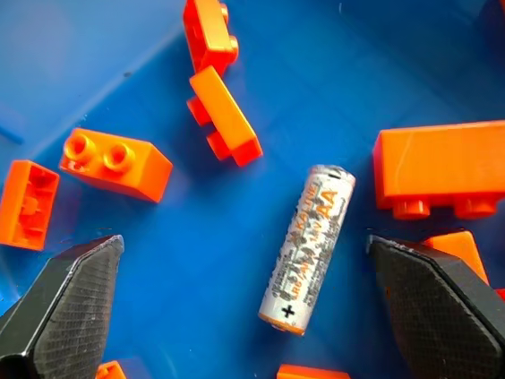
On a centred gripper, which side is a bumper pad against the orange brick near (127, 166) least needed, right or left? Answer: right
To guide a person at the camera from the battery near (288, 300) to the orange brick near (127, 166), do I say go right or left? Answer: left
